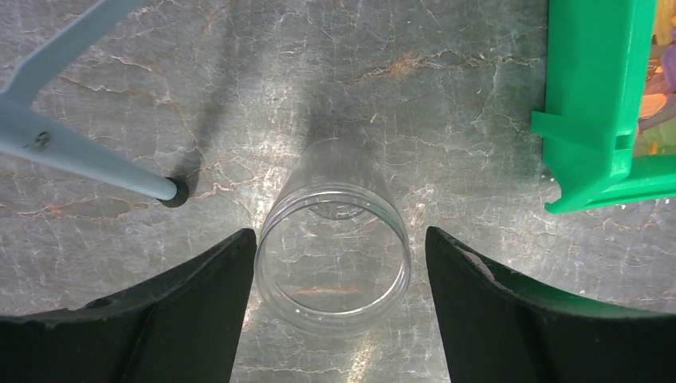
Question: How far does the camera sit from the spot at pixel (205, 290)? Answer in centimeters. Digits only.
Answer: 9.3

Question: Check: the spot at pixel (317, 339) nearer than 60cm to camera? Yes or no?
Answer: yes

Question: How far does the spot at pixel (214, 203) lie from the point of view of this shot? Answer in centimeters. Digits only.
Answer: 25.0

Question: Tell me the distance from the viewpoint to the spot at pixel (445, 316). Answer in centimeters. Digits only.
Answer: 12.0

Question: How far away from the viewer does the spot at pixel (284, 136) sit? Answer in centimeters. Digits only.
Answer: 23.5

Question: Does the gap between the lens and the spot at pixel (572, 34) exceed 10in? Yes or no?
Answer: no

